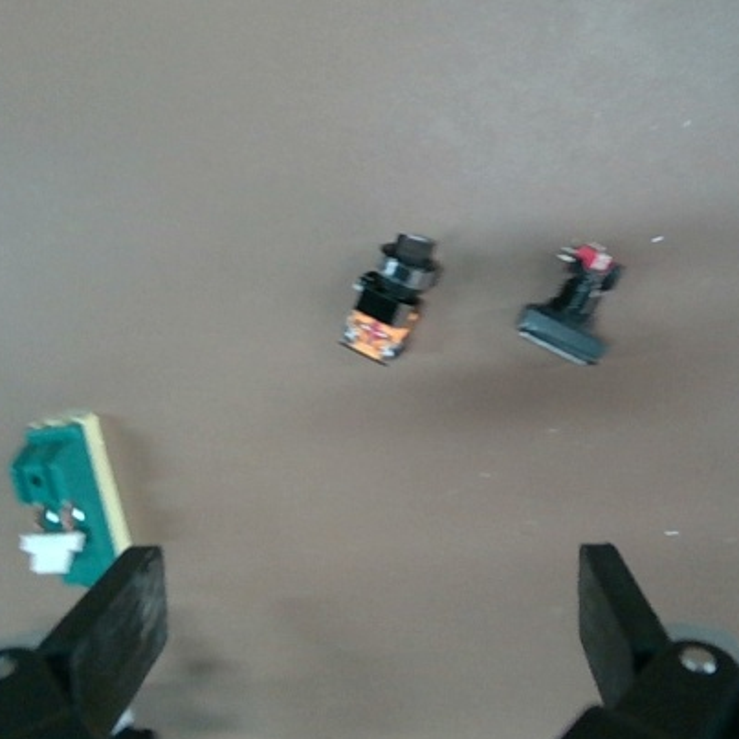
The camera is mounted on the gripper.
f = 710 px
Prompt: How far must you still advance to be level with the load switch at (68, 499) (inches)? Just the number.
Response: 12.1

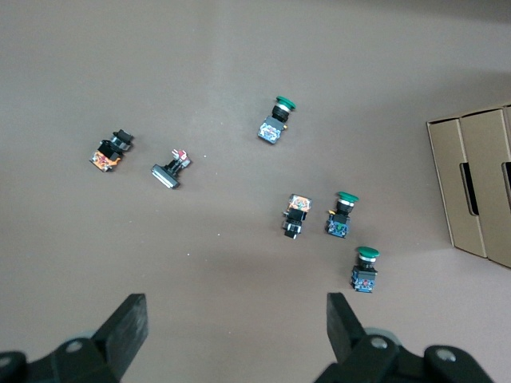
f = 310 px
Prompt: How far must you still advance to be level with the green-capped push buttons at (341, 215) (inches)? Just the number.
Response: 15.2

